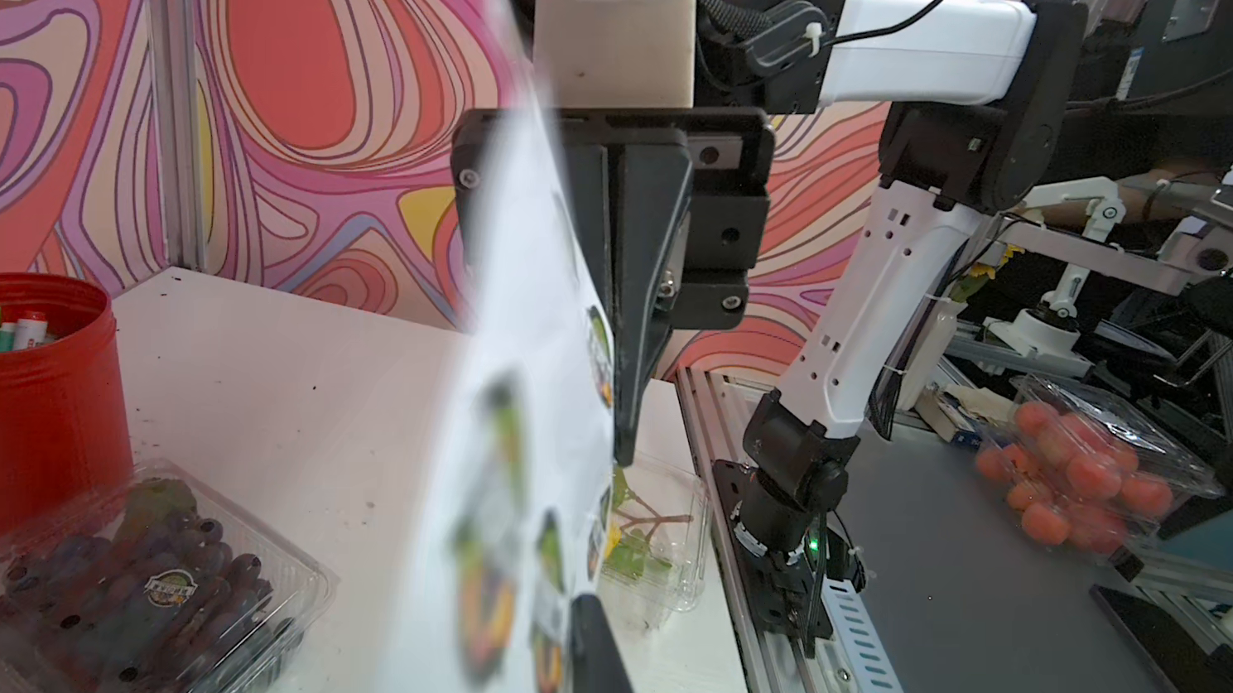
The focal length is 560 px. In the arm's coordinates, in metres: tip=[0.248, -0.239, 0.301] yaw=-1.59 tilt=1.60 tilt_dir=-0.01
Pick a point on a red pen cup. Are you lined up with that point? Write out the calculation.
Red pen cup: pixel (18, 417)
Where the gripper would land if lowered straight down: (566, 627)
Error right in the picture: about -0.310 m
Error up in the picture: about 0.224 m
Picture right, in the arm's axes = (cos(yaw), sin(yaw)) = (cos(-1.59), sin(-1.59)) = (-0.019, -1.000)
Picture up, in the arm's axes = (-sin(yaw), cos(yaw)) = (1.000, -0.019)
Move = error right * picture right + error up * picture up = -0.310 * (-0.019, -1.000) + 0.224 * (1.000, -0.019) = (0.230, 0.306) m
Target = tip + move = (0.248, -0.239) + (0.230, 0.306) = (0.478, 0.067) m
Distance to move = sqrt(0.230^2 + 0.306^2) = 0.383 m
Lined up (within 0.02 m)? 0.383 >= 0.02, so no
